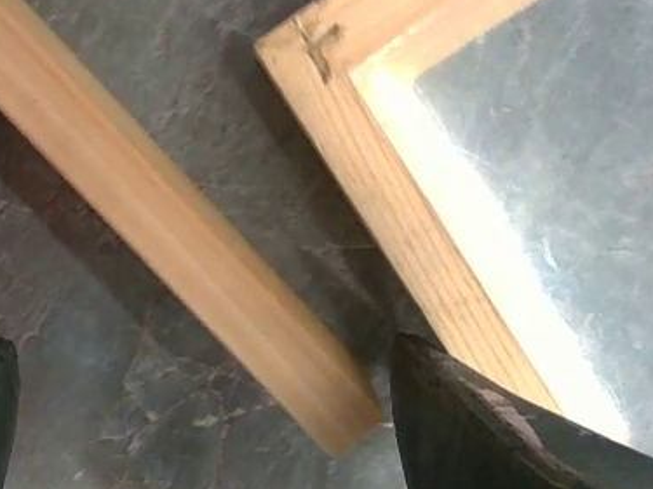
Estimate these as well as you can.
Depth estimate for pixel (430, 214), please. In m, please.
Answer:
I'd estimate 0.14 m.
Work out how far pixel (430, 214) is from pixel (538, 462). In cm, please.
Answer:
It's about 6 cm.
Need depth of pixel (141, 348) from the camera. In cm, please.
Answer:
Around 15 cm.
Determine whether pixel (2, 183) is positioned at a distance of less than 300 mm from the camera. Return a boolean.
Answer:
true
